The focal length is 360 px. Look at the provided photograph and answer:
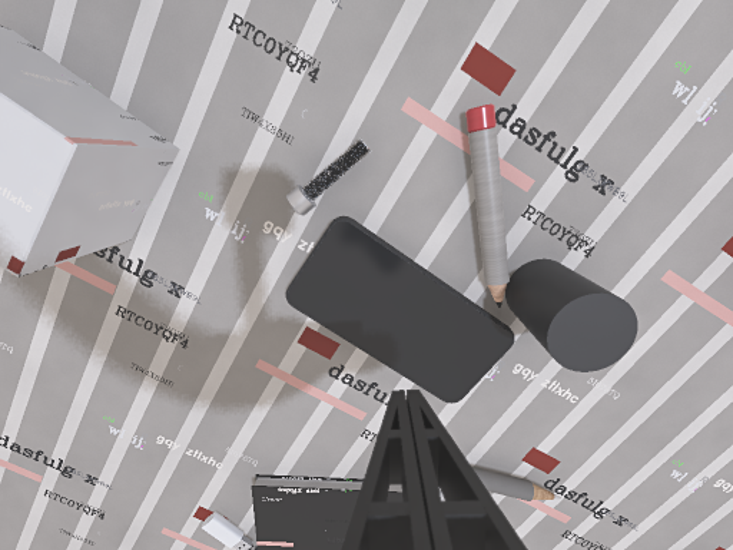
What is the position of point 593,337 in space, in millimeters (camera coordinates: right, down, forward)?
(109, 30, 171)

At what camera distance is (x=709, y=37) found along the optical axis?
0.597ft

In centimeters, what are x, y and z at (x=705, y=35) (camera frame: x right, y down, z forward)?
(17.3, -12.2, 18.2)

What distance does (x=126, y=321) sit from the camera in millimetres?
242

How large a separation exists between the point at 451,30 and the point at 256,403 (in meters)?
0.263

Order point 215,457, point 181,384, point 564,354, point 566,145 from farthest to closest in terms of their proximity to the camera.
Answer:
point 215,457 > point 181,384 > point 566,145 > point 564,354

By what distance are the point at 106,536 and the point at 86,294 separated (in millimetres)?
227

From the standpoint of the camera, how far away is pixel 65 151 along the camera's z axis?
13.5 centimetres

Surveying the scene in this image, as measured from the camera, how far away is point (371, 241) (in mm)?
211

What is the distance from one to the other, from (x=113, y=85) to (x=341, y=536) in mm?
346

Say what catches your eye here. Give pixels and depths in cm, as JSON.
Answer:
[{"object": "marker", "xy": [488, 198], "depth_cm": 19.6}, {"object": "plug", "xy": [226, 532], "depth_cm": 29.0}, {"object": "box", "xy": [68, 162], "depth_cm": 13.7}, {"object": "bolt", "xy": [325, 179], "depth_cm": 19.8}, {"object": "phone", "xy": [397, 311], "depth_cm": 22.5}, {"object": "cylinder", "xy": [571, 315], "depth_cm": 16.8}]

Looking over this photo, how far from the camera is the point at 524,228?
0.705ft

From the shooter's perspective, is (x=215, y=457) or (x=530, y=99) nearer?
(x=530, y=99)

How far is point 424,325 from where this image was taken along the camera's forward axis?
0.747 ft

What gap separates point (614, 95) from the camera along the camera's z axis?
0.191 meters

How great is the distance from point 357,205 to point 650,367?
0.741 ft

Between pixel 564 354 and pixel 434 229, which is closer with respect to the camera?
pixel 564 354

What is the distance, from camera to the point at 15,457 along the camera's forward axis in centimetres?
28.2
